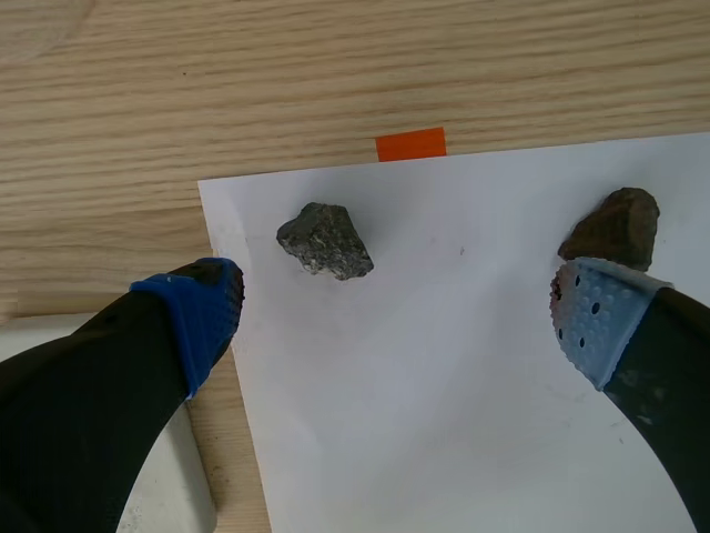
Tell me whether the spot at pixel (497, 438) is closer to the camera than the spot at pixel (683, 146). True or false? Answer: False.
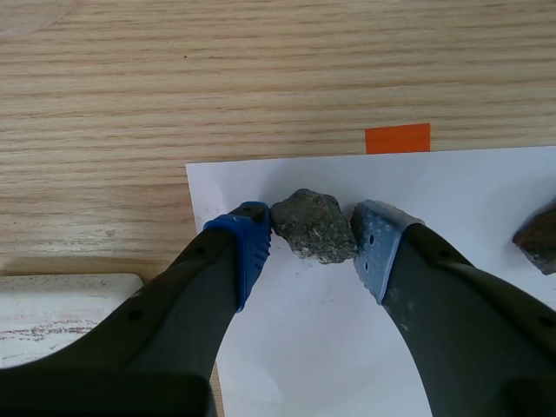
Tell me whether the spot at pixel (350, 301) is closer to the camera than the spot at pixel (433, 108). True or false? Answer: False.
